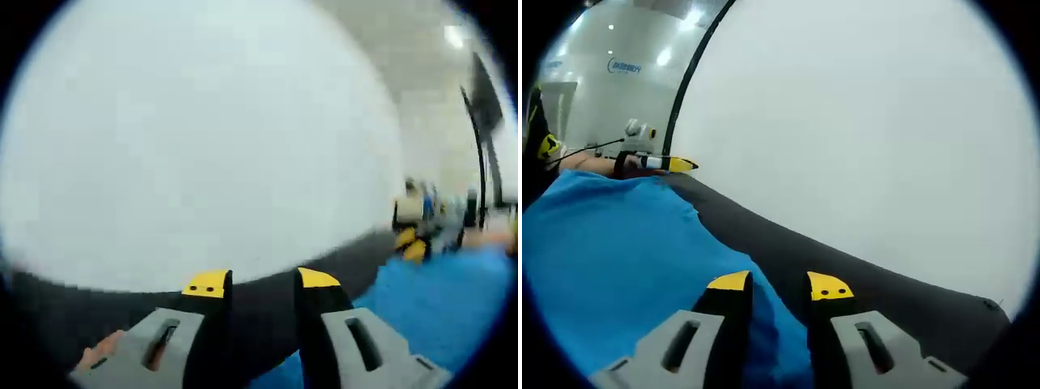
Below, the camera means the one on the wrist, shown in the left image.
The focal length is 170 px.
Which sits closer to the camera, the spot at (378,255) or the spot at (200,207), in this frame? Use a full sentence.
Answer: Of the spot at (378,255) and the spot at (200,207), the lower depth value goes to the spot at (200,207).
Determine whether the spot at (265,58) or the spot at (207,253) is closer to the camera. Use a full sentence.
Answer: Between the spot at (265,58) and the spot at (207,253), the one that comes first in depth is the spot at (207,253).
The spot at (155,122) closer than the spot at (310,284)? True or false?
Answer: false
Give the depth of the spot at (206,219) relative to the camera. Use a full sentence.
Answer: Judging by eye, the spot at (206,219) is 21.1 centimetres from the camera.
need distance the spot at (207,253) to the spot at (206,219)
Use a full sentence.
Answer: In the real scene, the spot at (207,253) and the spot at (206,219) are separated by 4.6 centimetres, point to point.
